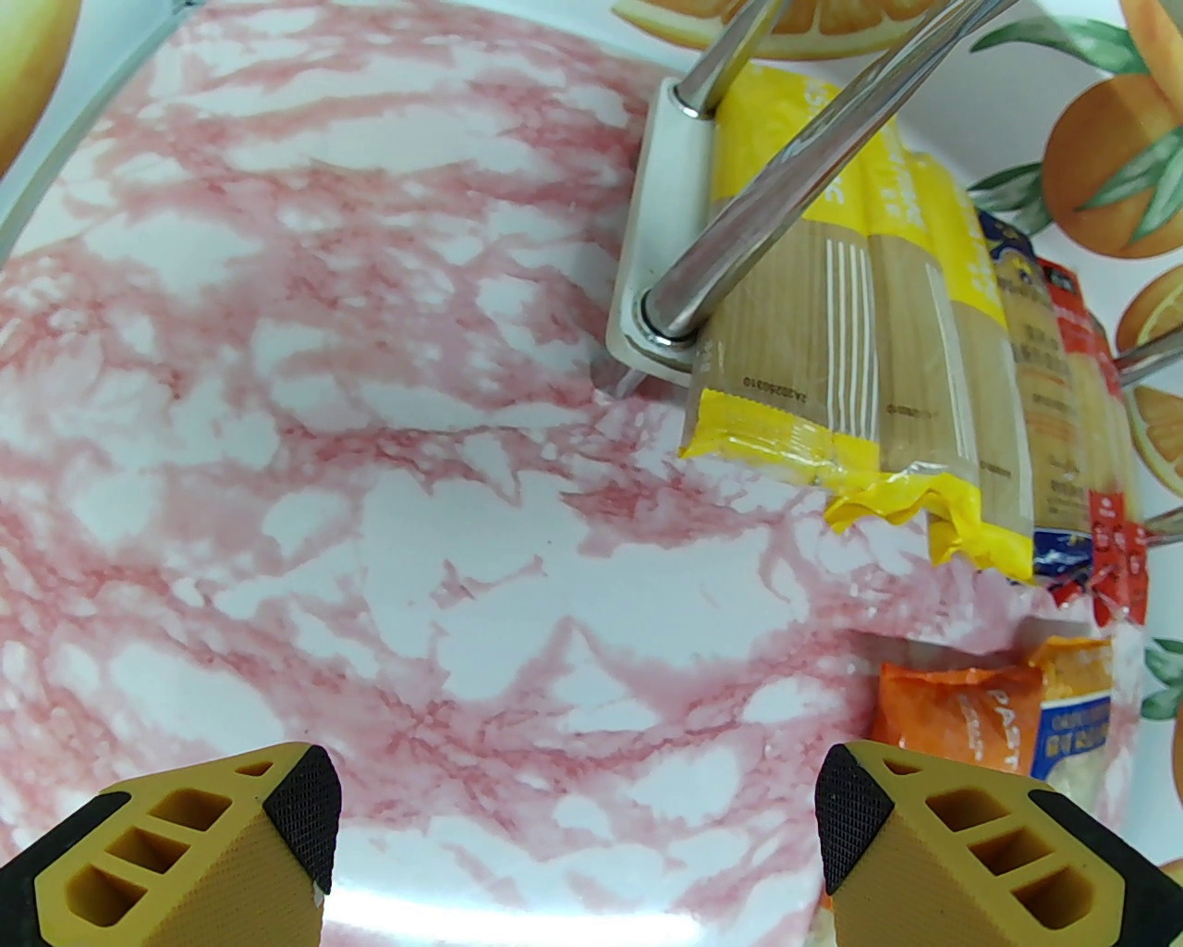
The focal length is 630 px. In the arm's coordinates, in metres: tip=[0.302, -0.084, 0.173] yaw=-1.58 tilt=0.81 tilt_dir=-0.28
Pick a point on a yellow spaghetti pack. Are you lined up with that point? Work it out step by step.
Yellow spaghetti pack: at (786, 362)
Going straight down, the gripper lands at: (431, 701)
Offset right in the image ≈ 0.117 m
Offset up in the image ≈ 0.125 m
Image right, in the arm's axes = (cos(yaw), sin(yaw)) = (cos(-1.58), sin(-1.58)) = (-0.009, -1.000)
Image up, in the arm's axes = (-sin(yaw), cos(yaw)) = (1.000, -0.009)
Move = offset right * image right + offset up * image up = 0.117 * (-0.009, -1.000) + 0.125 * (1.000, -0.009) = (0.124, -0.118) m
Goal = tip + move = (0.302, -0.084) + (0.124, -0.118) = (0.426, -0.202) m
Length of the move = sqrt(0.124^2 + (-0.118)^2) = 0.171 m
Lined up (within 0.02 m)? 0.171 >= 0.02, so no
